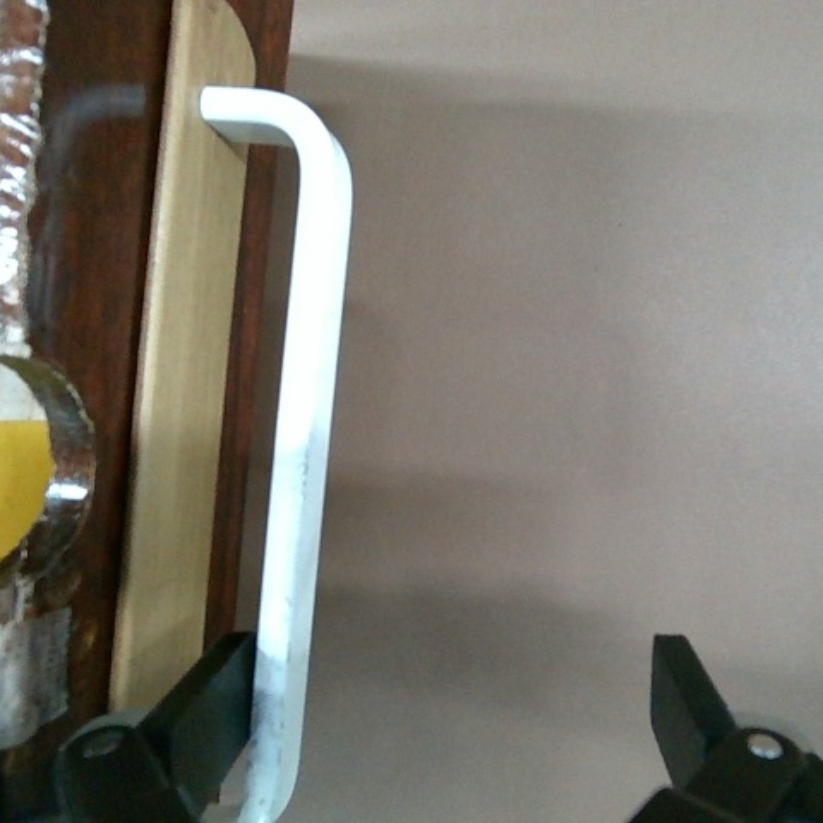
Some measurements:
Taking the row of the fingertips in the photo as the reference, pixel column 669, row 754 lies below it.
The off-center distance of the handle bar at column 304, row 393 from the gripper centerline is 2.9 centimeters left.
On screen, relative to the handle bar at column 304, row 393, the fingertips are lower.
